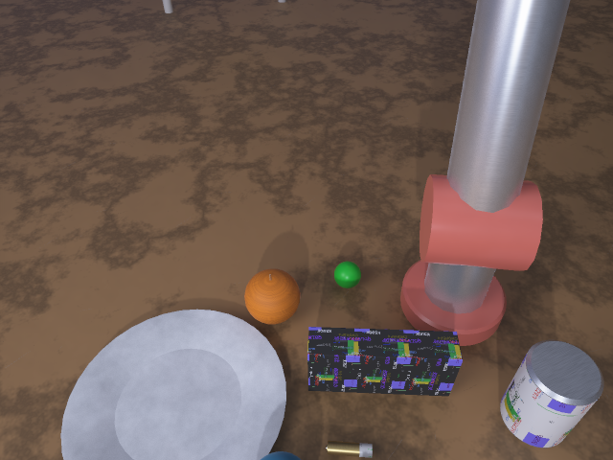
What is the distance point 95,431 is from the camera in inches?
21.44

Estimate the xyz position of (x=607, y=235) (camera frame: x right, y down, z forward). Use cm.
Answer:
(49.3, 0.9, 77.2)

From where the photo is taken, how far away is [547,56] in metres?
0.439

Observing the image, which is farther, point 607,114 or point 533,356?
point 607,114

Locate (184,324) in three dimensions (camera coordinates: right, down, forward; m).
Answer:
(-0.167, 0.129, 0.647)

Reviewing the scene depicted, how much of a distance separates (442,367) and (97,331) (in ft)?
1.514

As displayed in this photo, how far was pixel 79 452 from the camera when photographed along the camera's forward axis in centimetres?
52.5

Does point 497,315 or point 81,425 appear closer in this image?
point 81,425

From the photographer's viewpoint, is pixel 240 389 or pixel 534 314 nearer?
pixel 240 389

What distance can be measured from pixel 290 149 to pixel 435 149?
294 mm

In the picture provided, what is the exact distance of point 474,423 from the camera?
0.553 m

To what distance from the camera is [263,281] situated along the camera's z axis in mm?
625

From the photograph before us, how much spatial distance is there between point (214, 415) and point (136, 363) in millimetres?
130

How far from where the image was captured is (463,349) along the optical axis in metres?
0.624

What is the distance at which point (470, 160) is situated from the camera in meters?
0.498

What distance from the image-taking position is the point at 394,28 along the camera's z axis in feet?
4.667

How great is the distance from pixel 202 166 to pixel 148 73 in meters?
0.464
